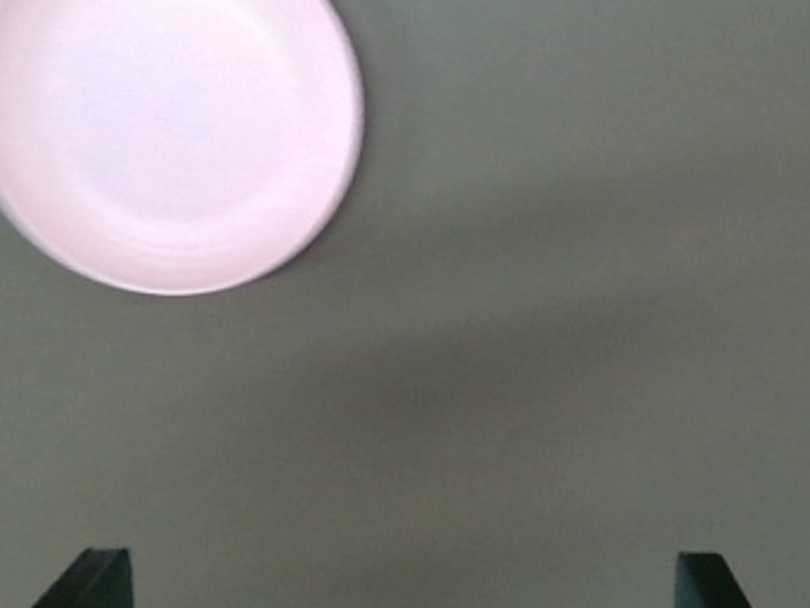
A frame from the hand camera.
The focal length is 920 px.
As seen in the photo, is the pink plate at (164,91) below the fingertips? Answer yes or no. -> No.
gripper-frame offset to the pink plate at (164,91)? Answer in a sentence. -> Go 147 mm left, 105 mm up and 325 mm forward.
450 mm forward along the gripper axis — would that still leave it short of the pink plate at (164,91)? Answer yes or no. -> No
